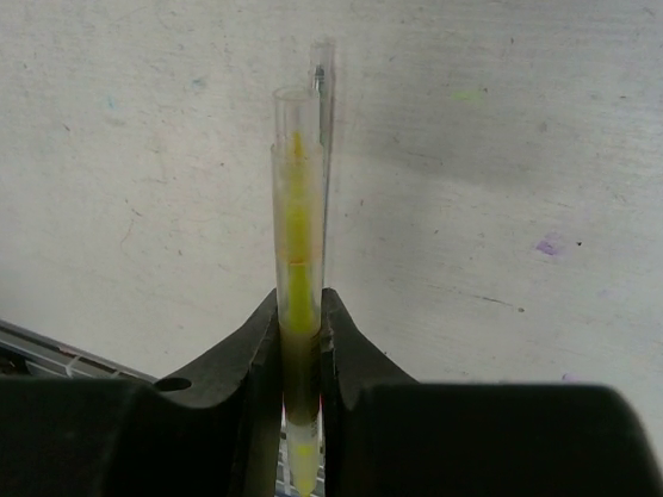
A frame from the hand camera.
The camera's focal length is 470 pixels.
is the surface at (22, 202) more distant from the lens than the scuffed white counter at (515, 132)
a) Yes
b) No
a
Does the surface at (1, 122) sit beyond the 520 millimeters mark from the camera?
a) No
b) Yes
a
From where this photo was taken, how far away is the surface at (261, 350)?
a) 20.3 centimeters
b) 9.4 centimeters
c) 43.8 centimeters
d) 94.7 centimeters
b
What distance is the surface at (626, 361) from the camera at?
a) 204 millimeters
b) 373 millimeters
a
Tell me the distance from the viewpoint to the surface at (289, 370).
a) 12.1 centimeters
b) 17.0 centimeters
a
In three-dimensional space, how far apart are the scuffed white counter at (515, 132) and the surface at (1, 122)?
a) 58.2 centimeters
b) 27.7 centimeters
b
